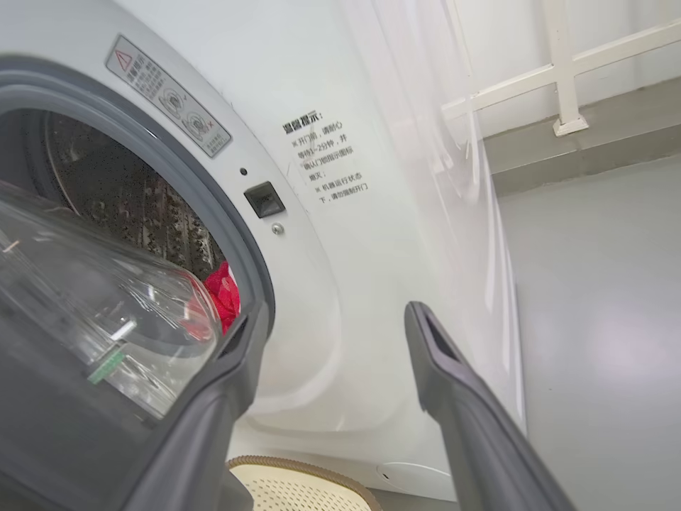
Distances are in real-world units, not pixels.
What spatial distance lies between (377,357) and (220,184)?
18.1cm

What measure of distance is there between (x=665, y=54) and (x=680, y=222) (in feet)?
1.847

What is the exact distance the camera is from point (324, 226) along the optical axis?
21.5 centimetres

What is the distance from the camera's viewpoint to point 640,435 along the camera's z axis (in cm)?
43.7

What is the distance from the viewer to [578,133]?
96.5cm

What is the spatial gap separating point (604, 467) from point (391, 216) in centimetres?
48.5

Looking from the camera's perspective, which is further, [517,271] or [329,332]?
[517,271]

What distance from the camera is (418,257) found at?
0.691 ft

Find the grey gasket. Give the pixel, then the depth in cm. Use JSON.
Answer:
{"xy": [106, 117], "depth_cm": 23.4}

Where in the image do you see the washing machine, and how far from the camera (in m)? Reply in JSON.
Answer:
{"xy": [311, 284], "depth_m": 0.278}

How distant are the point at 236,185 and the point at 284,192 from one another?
36 mm

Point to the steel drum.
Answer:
(106, 192)

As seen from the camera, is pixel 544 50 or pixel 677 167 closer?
pixel 677 167

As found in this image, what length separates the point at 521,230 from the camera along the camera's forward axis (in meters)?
0.890

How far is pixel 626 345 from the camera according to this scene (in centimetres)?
54.5

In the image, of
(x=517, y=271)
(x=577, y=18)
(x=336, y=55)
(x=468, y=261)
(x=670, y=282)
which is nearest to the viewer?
(x=336, y=55)

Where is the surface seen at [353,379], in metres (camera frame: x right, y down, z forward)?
(0.011, 0.115, 0.315)

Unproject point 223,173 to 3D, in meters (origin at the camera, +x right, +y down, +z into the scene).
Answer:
(-0.080, -0.056, 0.238)

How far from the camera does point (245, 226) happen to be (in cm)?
26.7

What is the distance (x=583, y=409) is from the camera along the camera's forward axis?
19.50 inches
